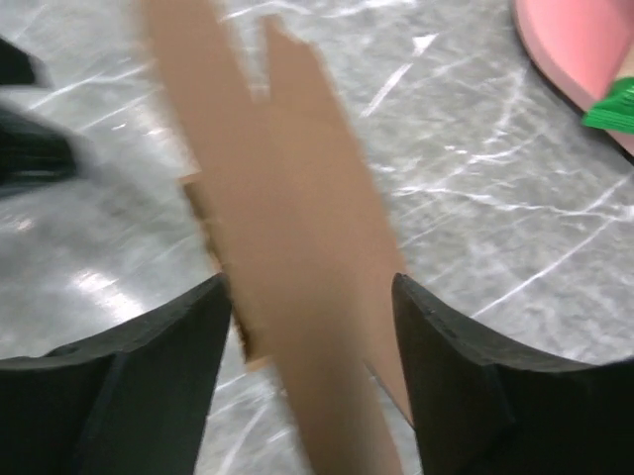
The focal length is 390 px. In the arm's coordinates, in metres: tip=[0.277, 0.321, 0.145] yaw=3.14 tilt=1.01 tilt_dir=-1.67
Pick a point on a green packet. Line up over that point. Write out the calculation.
Green packet: at (612, 113)
Going straight down, the gripper lands at: (291, 284)
Error right in the image ≈ 0.235 m
Error up in the image ≈ 0.126 m
Image right, in the arm's axes = (cos(yaw), sin(yaw)) = (cos(3.14), sin(3.14)) = (-1.000, 0.002)
Image up, in the arm's axes = (-sin(yaw), cos(yaw)) = (-0.002, -1.000)
Move = error right · image right + error up · image up = 0.235 · (-1.000, 0.002) + 0.126 · (-0.002, -1.000) = (-0.235, -0.126) m
Target = tip + move = (0.277, 0.321) + (-0.235, -0.126) = (0.042, 0.195) m
Length of the move = √((-0.235)² + (-0.126)²) = 0.267 m
Lined up before moving (within 0.02 m)? 0.267 ≥ 0.02, so no
